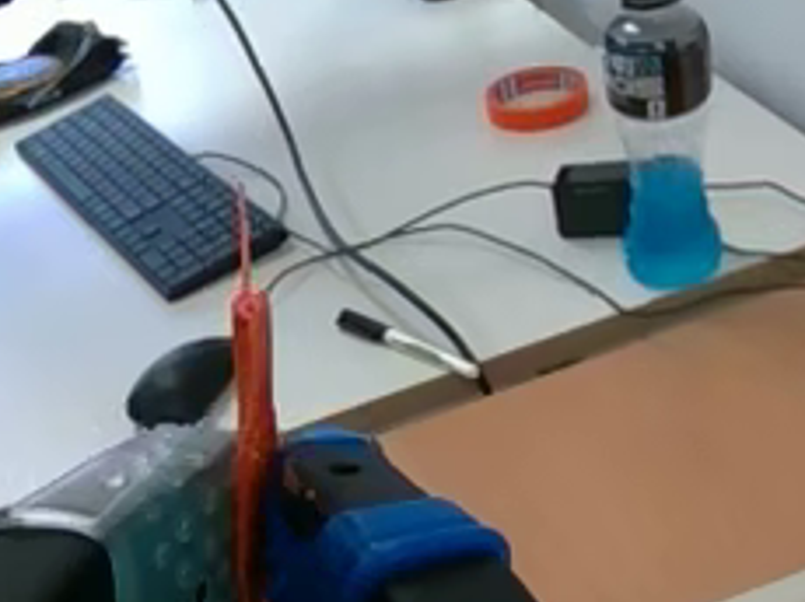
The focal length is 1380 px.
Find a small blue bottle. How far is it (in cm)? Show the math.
Pixel: (656, 47)
Edges: (622, 127), (710, 124)
Span in pixels = √((710 - 622)² + (127 - 124)²) = 88 px
Physical span ≈ 5.9 cm
Distance = focal length · physical span / span in pixels = 1380 · 5.9 / 88 = 92.5 cm
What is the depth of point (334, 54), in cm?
141.7
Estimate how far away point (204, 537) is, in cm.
11.9
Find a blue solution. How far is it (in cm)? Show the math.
Pixel: (670, 239)
Edges: (672, 155), (672, 288)
Span in pixels = 288 - 155 = 133 px
Physical span ≈ 9.3 cm
Distance = focal length · physical span / span in pixels = 1380 · 9.3 / 133 = 96.5 cm
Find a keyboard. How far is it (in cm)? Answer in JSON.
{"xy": [141, 194], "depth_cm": 123.1}
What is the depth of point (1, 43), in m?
1.603
